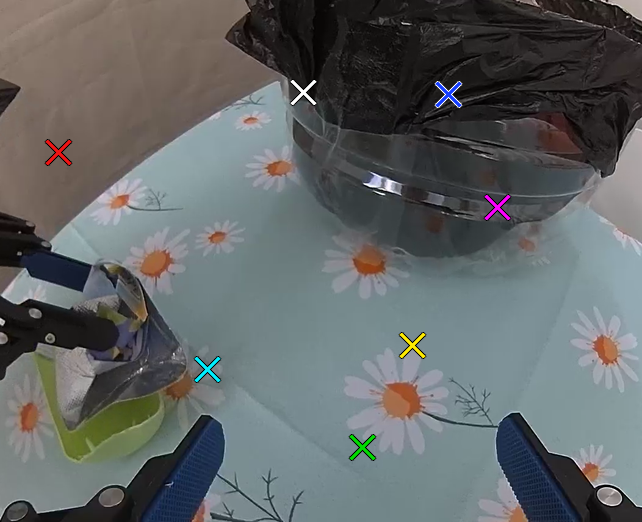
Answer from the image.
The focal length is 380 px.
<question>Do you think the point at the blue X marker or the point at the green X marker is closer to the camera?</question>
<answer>In the depth comparison of the point at the blue X marker and the point at the green X marker, the closer one is the point at the blue X marker.</answer>
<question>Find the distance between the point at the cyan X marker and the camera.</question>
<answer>The distance from the camera to the point at the cyan X marker is 8.4 in.</answer>
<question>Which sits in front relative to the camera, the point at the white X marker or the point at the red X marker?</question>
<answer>The nearer to the camera, of the point at the white X marker and the point at the red X marker, is the point at the white X marker.</answer>
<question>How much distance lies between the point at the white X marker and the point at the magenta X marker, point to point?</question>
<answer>The distance of the point at the white X marker from the point at the magenta X marker is about 4.6 in.</answer>
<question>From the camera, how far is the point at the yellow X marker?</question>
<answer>The point at the yellow X marker sits 8.5 in from the camera.</answer>
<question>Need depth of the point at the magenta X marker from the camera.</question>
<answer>The distance between the camera and the point at the magenta X marker comes out to 7.2 in.</answer>
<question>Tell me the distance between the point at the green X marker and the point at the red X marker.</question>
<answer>The distance of the point at the green X marker from the point at the red X marker is about 21.8 in.</answer>
